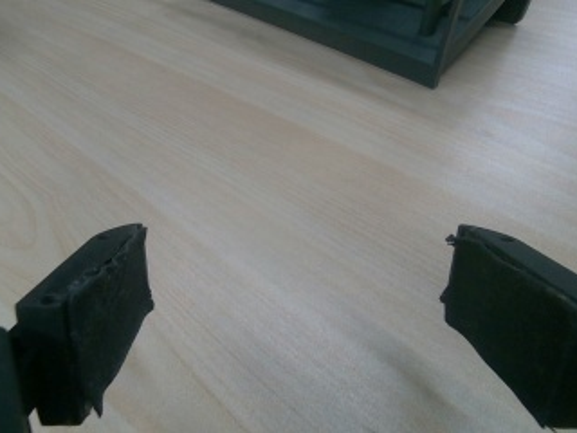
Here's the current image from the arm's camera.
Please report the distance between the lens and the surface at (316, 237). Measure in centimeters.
15.5 cm
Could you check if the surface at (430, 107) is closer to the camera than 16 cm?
no
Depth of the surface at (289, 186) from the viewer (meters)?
0.173 m
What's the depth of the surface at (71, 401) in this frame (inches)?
2.5 in
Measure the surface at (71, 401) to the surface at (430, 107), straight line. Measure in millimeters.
198 mm
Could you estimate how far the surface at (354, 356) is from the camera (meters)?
0.126 m
